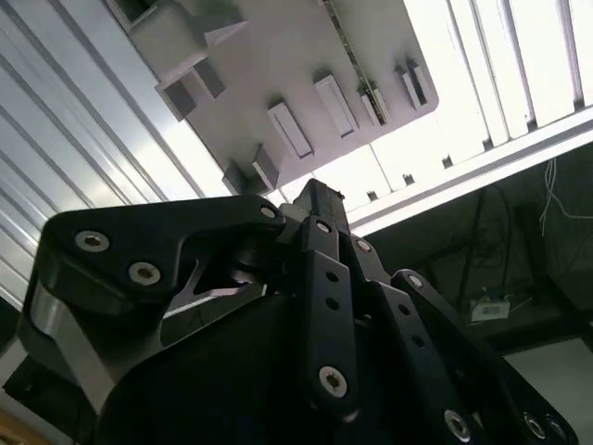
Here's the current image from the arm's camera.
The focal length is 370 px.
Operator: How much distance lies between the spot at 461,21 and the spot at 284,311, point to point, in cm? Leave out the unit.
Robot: 30.9
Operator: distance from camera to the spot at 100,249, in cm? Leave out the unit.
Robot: 7.4
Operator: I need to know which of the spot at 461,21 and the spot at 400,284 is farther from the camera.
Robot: spot at 461,21
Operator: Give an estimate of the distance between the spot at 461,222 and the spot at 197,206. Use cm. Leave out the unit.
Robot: 137.5
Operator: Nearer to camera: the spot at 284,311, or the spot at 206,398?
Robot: spot at 206,398
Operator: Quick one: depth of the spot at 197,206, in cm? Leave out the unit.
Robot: 10.2
